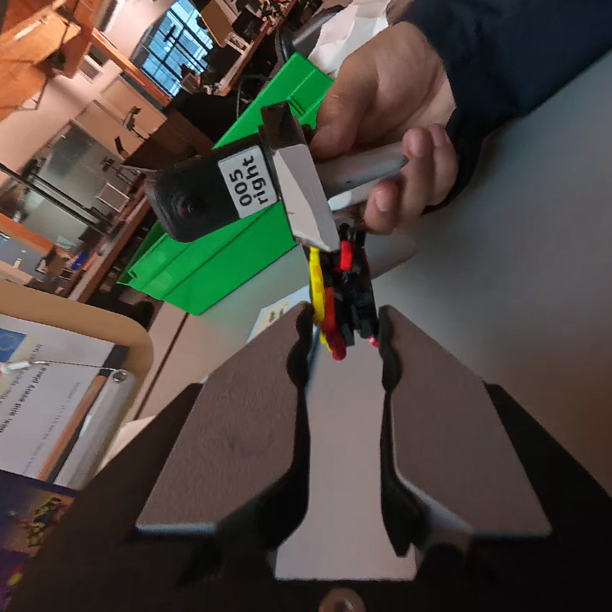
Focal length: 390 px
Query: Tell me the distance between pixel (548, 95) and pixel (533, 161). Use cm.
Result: 4.9 cm
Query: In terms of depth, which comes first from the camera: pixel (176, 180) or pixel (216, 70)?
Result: pixel (176, 180)
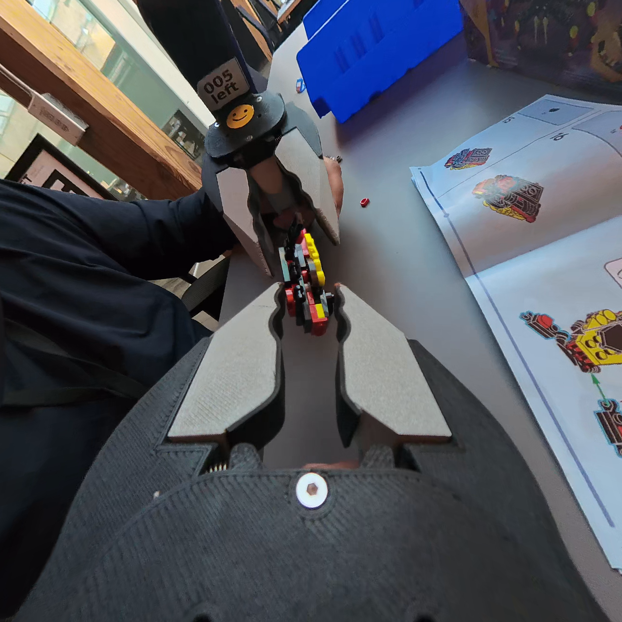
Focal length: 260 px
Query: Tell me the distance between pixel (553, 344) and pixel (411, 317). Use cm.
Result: 7.1 cm
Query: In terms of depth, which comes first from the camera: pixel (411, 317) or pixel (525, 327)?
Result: pixel (525, 327)
